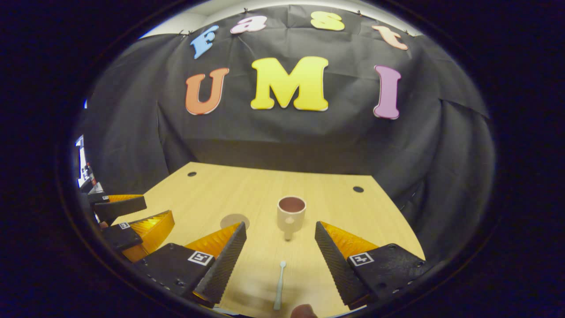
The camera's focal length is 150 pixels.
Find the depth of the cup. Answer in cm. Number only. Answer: 36.1
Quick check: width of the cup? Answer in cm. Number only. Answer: 6.0
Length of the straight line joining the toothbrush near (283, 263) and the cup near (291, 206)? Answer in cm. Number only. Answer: 16.3
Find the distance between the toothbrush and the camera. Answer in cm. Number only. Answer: 24.9
